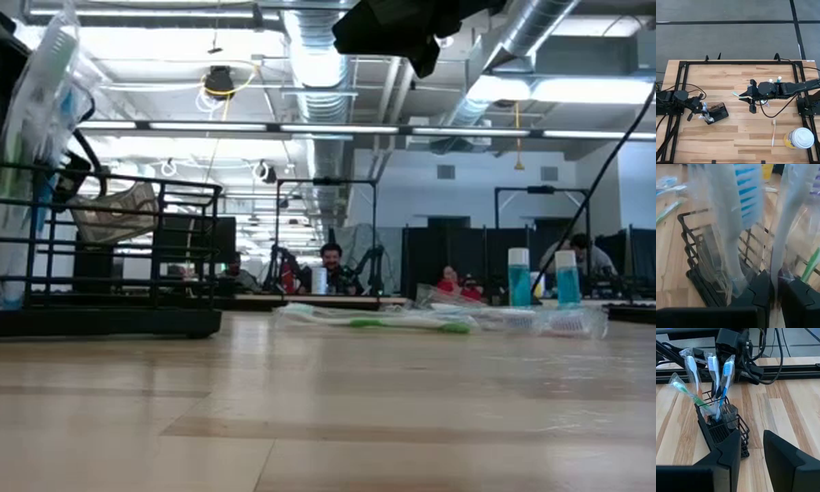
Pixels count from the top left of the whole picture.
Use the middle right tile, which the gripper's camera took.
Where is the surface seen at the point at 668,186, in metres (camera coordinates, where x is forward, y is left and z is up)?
(0.437, 0.184, 0.161)

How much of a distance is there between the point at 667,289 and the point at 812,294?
204 mm

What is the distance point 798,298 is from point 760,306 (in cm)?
1.8

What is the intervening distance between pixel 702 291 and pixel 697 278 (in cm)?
2.0

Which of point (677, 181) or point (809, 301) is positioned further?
point (677, 181)

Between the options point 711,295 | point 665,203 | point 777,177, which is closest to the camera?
point 711,295

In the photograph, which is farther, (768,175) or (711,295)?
(768,175)

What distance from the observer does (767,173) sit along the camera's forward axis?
53.9 cm

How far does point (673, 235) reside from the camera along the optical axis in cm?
29.9

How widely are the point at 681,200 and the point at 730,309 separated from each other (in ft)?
1.325

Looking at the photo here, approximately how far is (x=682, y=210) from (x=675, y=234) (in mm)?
87

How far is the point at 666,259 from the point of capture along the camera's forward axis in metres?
0.256

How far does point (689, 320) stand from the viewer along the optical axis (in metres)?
0.037

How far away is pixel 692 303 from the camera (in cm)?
20.5

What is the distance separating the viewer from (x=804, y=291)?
0.066 m

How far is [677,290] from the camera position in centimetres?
21.8

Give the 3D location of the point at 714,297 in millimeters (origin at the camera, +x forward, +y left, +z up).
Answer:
(197, 29, -66)

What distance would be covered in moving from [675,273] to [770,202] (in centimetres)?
33.0

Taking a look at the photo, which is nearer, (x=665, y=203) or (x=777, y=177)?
(x=665, y=203)

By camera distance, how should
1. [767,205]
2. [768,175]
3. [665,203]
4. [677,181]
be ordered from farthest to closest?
[768,175]
[677,181]
[767,205]
[665,203]

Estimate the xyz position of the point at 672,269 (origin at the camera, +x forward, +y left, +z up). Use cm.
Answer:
(24.3, 9.7, -3.5)

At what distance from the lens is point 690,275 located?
223 millimetres

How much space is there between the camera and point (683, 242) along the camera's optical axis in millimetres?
287
